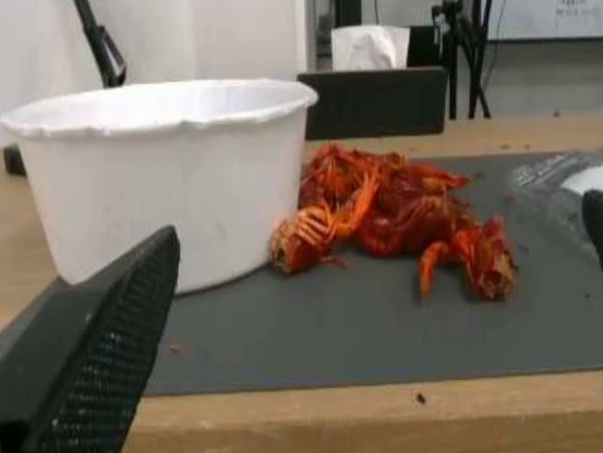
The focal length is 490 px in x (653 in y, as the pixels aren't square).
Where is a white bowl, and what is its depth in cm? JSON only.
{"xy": [163, 169], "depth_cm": 29.3}
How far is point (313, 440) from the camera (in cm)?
22.6
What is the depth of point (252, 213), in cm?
33.3
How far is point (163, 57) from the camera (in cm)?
83.9
